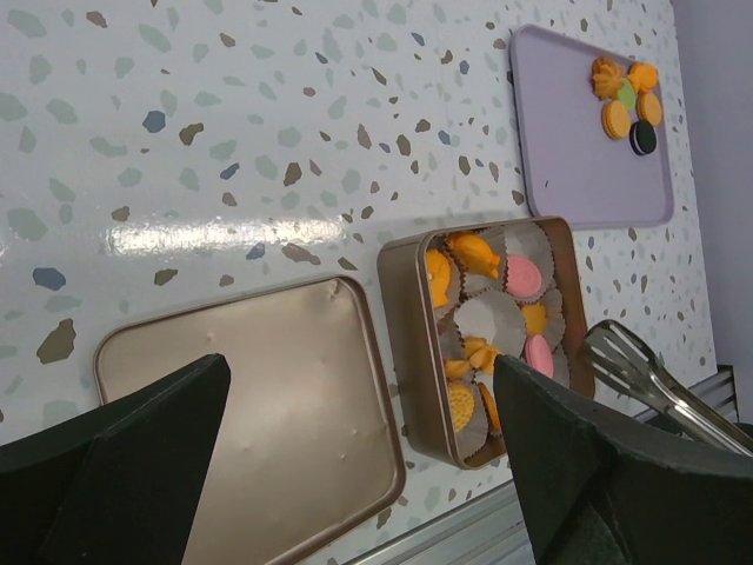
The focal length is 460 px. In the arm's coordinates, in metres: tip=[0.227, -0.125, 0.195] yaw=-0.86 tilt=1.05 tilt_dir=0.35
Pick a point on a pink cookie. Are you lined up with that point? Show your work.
Pink cookie: at (524, 276)
Spot straight below the gripper: (221, 346)
Error right in the picture: about 0.274 m
Error up in the picture: about 0.065 m
Picture right, in the arm's axes = (cos(yaw), sin(yaw)) = (cos(-0.86), sin(-0.86)) = (0.652, -0.758)
Picture up, in the arm's axes = (-sin(yaw), cos(yaw)) = (0.758, 0.652)
Move = error right * picture right + error up * picture up = 0.274 * (0.652, -0.758) + 0.065 * (0.758, 0.652) = (0.228, -0.165) m
Goal = tip + move = (0.227, -0.125) + (0.228, -0.165) = (0.455, -0.290) m
Distance to move = sqrt(0.228^2 + (-0.165)^2) = 0.281 m
Lined up (within 0.02 m)? 0.281 >= 0.02, so no
